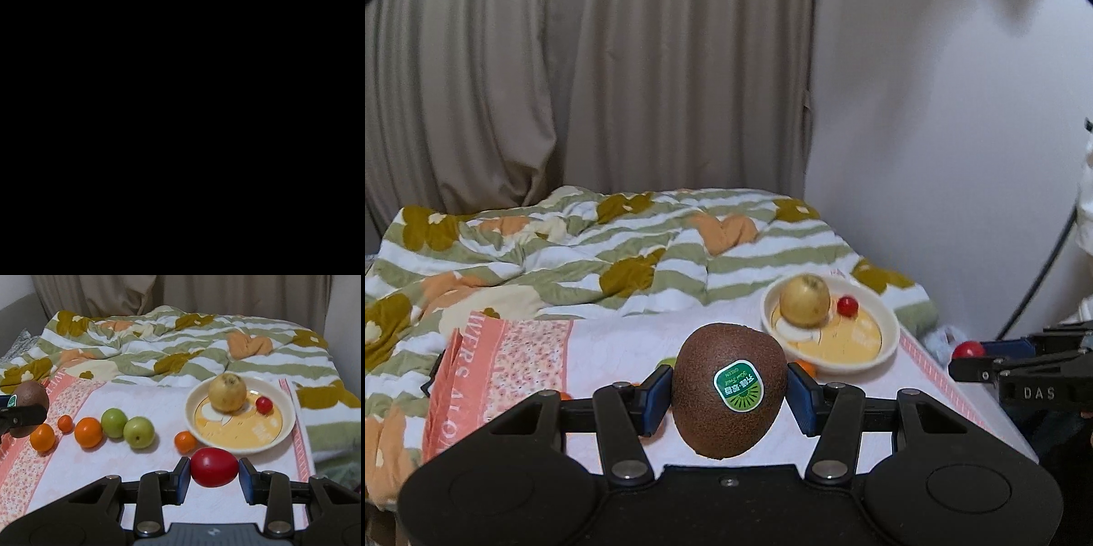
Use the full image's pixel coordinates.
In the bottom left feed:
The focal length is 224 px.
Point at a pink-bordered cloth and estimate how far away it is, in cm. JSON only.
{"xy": [120, 464], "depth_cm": 34.5}
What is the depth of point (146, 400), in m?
0.46
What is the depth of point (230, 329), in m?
1.08
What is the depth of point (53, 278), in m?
1.16
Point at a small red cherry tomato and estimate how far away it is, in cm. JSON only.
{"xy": [263, 404], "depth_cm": 40.8}
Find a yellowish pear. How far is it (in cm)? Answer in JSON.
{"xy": [228, 393], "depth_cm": 38.9}
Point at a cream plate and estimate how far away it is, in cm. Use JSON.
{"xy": [287, 431], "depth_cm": 34.5}
